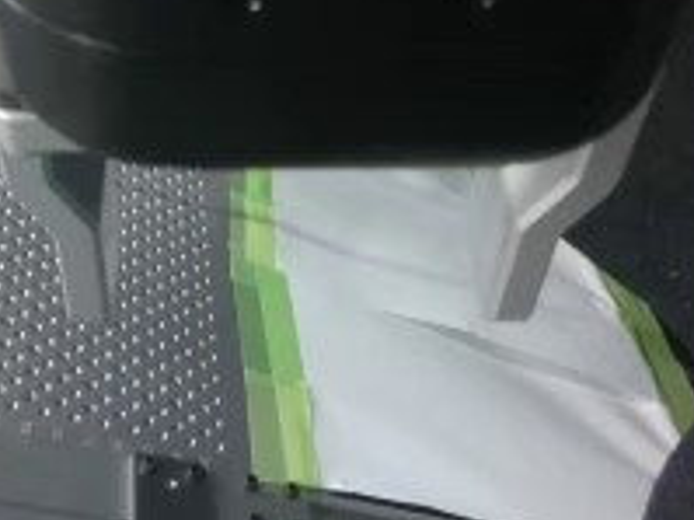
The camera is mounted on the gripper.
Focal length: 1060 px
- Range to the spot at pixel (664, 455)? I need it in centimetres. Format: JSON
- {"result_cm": 93.1}
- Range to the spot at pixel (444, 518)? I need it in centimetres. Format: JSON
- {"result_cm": 74.7}
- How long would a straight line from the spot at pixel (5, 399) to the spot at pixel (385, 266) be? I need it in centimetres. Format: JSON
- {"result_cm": 40.5}
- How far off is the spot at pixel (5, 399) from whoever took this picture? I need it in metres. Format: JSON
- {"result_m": 0.640}
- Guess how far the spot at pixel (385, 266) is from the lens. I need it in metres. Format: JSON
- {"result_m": 0.951}
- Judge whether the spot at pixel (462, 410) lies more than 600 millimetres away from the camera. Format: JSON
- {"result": true}
